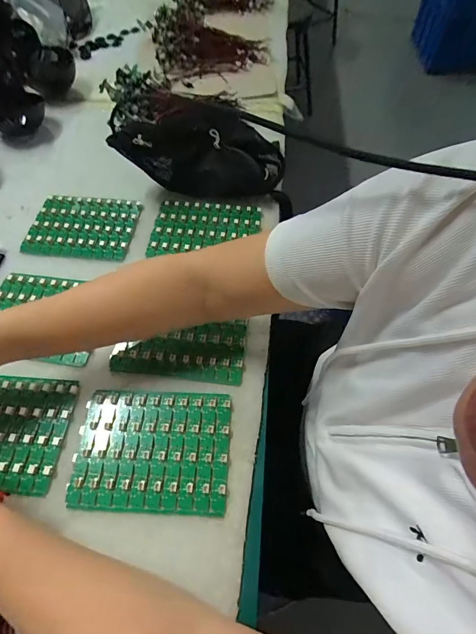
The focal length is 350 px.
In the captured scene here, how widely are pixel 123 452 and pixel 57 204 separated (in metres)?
0.43

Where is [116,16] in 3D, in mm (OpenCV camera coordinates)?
(-320, -789, 924)

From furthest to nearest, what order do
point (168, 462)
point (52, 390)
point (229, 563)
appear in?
point (52, 390)
point (168, 462)
point (229, 563)

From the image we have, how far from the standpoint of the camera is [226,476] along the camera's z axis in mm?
375

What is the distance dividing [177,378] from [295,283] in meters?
0.21

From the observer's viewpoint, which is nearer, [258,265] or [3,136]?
[258,265]

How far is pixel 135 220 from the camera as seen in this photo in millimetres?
567

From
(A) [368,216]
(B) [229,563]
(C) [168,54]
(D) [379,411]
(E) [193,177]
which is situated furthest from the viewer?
(C) [168,54]

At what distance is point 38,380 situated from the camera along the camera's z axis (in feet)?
1.42

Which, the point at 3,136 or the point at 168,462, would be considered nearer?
the point at 168,462

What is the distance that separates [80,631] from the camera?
0.25 m

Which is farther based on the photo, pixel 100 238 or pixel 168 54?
pixel 168 54

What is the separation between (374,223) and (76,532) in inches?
15.67

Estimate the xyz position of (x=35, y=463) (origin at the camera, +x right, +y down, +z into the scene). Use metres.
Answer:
(-0.221, 0.160, 0.384)

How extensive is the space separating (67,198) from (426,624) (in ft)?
2.21

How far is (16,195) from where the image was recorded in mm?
618

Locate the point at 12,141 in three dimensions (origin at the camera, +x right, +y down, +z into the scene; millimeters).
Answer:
(-446, -347, 698)

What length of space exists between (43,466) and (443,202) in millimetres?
443

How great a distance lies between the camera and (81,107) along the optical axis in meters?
0.72

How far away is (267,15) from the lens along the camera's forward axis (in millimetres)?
1005

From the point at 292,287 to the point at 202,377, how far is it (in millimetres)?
185

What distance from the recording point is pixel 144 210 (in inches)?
22.67

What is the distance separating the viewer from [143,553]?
1.149 feet
